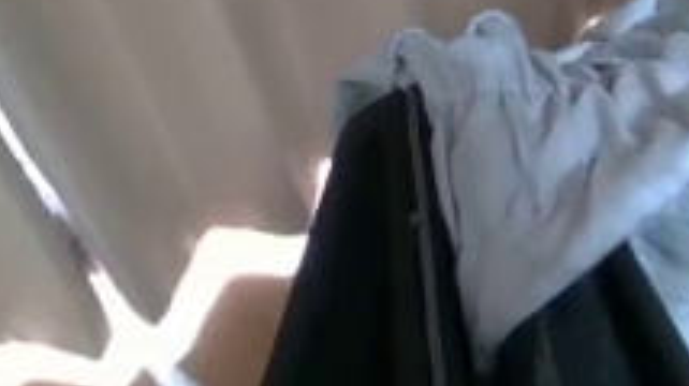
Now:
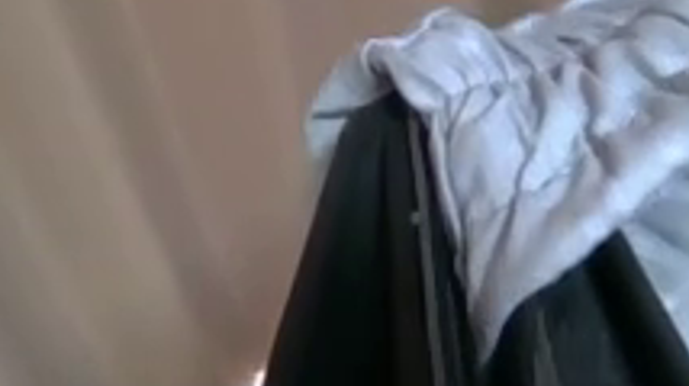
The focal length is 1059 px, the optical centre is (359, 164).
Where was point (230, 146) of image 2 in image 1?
out of view
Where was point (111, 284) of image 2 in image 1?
[170, 52]
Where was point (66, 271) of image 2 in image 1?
[124, 35]
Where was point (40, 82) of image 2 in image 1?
out of view
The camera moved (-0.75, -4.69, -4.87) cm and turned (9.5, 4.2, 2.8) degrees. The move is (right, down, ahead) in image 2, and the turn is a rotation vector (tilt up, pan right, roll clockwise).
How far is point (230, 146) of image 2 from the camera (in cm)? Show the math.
Same point in image 1: out of view, so can't triangulate
Estimated depth ≈ 100.8 cm
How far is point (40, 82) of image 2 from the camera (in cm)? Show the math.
Same point in image 1: out of view, so can't triangulate
Estimated depth ≈ 86.2 cm
